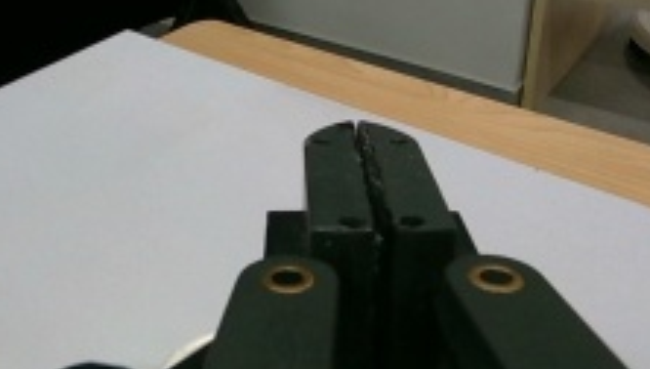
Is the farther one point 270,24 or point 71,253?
point 270,24

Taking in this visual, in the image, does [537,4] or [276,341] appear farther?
[537,4]

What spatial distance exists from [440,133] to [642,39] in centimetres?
147.9

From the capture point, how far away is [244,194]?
390 millimetres

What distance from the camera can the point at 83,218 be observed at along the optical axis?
0.38 meters

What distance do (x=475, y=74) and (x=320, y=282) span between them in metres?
1.55

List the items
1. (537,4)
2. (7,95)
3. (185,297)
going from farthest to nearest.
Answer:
(537,4), (7,95), (185,297)

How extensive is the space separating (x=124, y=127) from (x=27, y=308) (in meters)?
0.17

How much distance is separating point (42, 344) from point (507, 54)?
135.9cm

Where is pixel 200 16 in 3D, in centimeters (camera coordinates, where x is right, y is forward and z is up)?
(-29.2, 145.5, 39.5)

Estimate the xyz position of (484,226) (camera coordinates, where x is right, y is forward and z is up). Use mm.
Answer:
(88, 358, -23)

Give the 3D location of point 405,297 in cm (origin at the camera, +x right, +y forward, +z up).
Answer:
(0.9, 7.7, -1.3)

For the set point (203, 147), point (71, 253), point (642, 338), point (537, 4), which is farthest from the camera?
point (537, 4)

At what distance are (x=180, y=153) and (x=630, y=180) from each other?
29.6cm

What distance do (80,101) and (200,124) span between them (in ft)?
0.37

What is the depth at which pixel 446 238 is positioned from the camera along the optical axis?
0.08m

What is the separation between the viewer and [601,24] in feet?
6.05

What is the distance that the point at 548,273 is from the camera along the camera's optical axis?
1.076ft

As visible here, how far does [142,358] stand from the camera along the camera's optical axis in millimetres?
295

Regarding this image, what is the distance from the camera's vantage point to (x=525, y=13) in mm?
1409

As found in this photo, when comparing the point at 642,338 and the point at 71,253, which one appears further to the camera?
the point at 71,253

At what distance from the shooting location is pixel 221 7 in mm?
1454

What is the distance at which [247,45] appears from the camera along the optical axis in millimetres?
610
